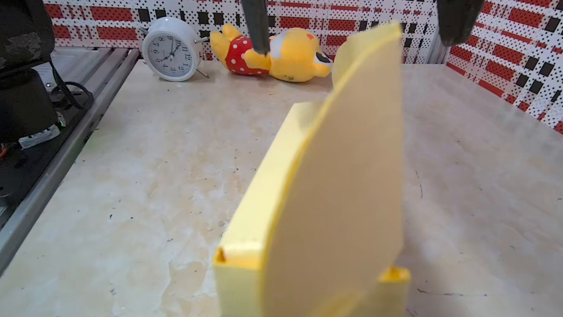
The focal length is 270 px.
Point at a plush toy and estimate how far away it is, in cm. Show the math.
Position in the image: (295, 60)
Opposite edges: (213, 50), (328, 56)
Size in the image = sqrt((328 - 213)^2 + (56 - 50)^2) = 115 px
Physical size: about 19.8 cm
Distance = focal length * physical size / size in the image = 270 * 19.8 / 115 = 46.5 cm
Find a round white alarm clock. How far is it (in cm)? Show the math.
Position in the image: (170, 42)
Opposite edges: (159, 76), (184, 22)
Size in the image = sqrt((184 - 159)^2 + (76 - 22)^2) = 60 px
Physical size: about 9.4 cm
Distance = focal length * physical size / size in the image = 270 * 9.4 / 60 = 42.3 cm
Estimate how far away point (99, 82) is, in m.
0.419
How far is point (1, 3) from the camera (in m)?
0.217
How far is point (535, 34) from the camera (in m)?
0.524
